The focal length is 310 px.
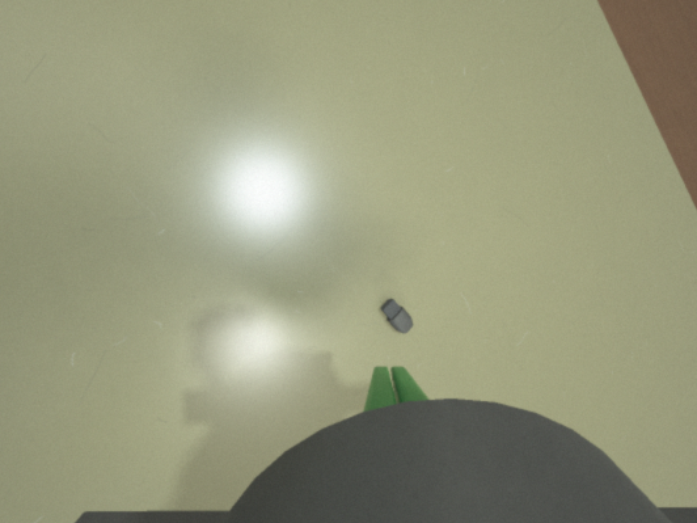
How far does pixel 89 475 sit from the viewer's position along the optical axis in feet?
0.675

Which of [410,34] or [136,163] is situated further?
[410,34]

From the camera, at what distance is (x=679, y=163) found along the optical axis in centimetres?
160.7

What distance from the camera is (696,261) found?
0.384m

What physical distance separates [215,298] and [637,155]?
47.2 centimetres

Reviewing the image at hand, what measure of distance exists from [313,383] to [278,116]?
20.1cm

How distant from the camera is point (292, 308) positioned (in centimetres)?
23.7

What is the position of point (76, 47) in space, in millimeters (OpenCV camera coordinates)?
(-166, -131, 193)

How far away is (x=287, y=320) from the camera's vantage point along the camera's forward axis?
0.236 metres

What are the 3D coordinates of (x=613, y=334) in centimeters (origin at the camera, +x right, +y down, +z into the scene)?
(29.6, 8.2, 34.1)

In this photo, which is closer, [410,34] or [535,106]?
[410,34]

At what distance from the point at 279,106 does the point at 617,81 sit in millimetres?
385

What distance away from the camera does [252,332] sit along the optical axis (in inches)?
9.04

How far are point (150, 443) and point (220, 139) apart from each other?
20.5cm

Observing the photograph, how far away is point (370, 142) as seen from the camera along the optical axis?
250 millimetres

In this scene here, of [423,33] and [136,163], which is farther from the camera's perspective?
[423,33]

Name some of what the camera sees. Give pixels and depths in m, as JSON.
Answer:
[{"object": "plug", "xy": [397, 316], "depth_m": 0.248}]

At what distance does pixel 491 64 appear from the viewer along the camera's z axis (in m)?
0.283
